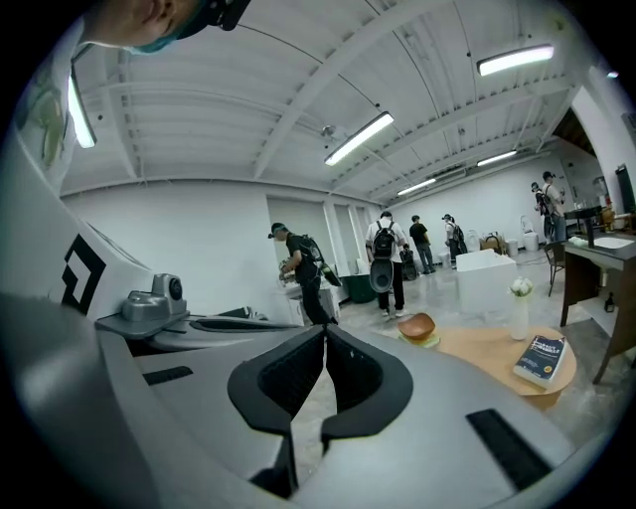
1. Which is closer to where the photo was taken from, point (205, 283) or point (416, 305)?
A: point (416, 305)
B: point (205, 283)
B: point (205, 283)
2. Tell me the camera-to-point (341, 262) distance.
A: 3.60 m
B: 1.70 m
A: 3.60 m
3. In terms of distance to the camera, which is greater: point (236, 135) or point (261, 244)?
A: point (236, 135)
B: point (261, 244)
B: point (261, 244)
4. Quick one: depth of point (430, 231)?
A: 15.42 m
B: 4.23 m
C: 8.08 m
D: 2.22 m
B: 4.23 m
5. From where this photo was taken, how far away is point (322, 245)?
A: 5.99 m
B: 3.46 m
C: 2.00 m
B: 3.46 m
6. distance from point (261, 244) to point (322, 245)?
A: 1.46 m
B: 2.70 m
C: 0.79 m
A: 1.46 m
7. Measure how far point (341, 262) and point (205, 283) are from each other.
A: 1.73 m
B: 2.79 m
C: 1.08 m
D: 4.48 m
B: 2.79 m
